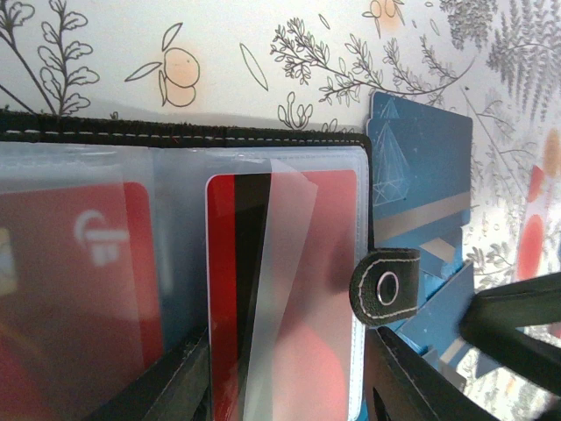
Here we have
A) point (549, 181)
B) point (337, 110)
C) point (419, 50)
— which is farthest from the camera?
point (549, 181)

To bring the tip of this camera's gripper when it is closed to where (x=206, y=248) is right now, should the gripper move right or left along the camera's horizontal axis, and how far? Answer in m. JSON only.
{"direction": "left", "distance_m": 0.020}

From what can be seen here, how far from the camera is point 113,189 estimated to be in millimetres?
78

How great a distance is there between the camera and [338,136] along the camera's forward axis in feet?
0.42

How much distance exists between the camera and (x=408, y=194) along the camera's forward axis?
15.5 centimetres

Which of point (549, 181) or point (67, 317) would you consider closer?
point (67, 317)

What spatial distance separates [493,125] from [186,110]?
0.609ft

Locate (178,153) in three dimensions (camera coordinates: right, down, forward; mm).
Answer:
(-24, -14, 90)

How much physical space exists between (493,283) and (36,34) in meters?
0.26

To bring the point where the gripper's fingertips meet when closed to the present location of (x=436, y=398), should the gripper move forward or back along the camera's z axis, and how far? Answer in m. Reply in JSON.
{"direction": "back", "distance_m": 0.037}

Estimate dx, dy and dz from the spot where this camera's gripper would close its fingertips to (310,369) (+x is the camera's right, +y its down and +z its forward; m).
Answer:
(0.006, 0.014, 0.020)

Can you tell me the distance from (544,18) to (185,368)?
299 millimetres

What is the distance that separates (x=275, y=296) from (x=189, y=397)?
0.108 ft

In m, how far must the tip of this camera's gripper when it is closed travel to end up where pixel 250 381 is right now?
0.02

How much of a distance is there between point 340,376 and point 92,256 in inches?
3.41

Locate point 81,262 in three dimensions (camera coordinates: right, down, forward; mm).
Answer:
(-39, 10, 75)

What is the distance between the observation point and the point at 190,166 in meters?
0.09

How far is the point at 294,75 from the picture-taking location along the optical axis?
0.370ft

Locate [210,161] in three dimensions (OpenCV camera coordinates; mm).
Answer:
(-17, -12, 95)

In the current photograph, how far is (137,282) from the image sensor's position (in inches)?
3.26

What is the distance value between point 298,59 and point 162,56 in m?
0.04

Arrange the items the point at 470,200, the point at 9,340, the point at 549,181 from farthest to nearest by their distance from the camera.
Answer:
1. the point at 549,181
2. the point at 470,200
3. the point at 9,340

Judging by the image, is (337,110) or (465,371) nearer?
(337,110)

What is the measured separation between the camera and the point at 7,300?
68mm

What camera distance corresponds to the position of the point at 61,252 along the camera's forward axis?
7.3cm

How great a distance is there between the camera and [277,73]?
10.8 cm

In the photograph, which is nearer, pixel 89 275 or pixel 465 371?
pixel 89 275
